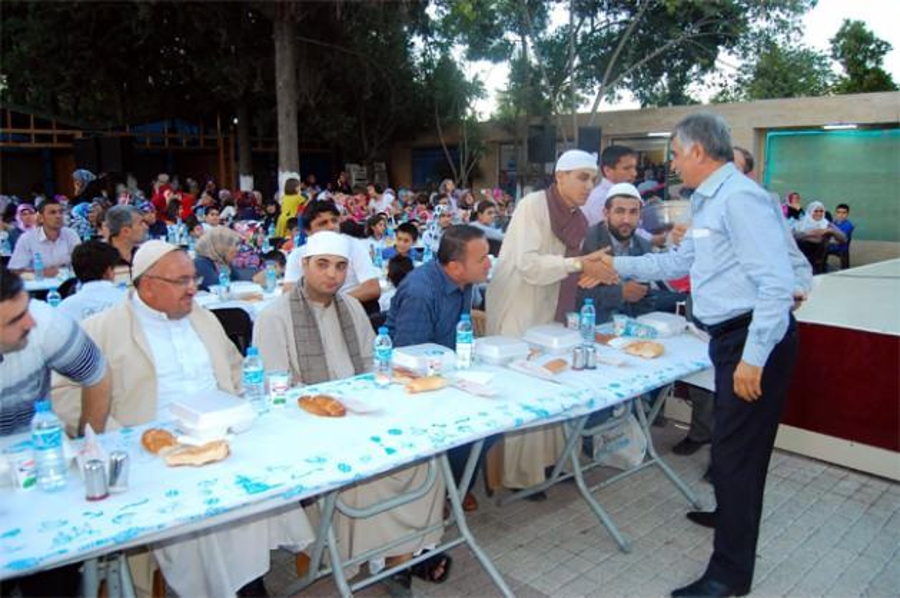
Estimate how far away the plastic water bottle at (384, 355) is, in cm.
282.6
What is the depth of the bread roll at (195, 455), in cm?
200.6
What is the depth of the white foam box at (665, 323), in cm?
370.3
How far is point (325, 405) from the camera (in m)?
2.422
